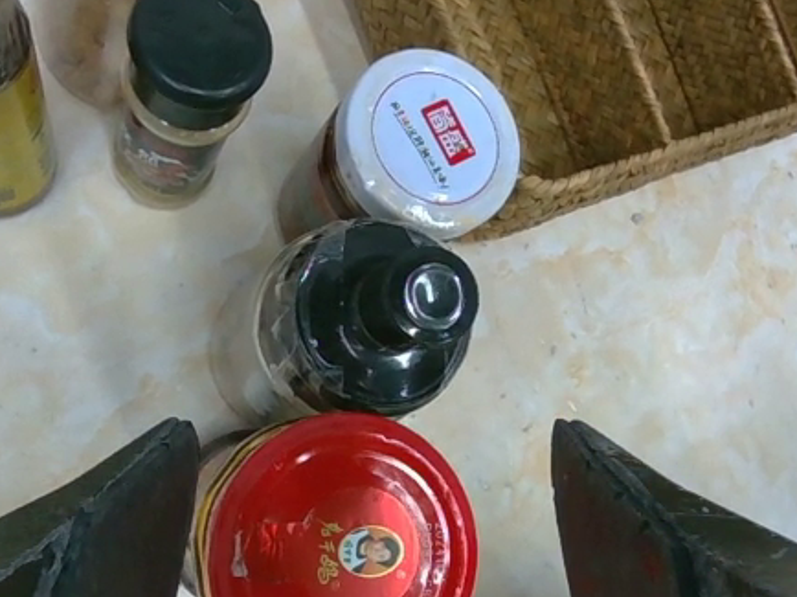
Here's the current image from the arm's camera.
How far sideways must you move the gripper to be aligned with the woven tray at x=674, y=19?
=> Right 15.6cm.
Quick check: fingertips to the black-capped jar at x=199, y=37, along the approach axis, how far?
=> ~12.5cm.
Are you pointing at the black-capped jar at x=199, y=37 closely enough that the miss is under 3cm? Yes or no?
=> No.
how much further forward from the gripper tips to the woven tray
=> ~30.4cm.
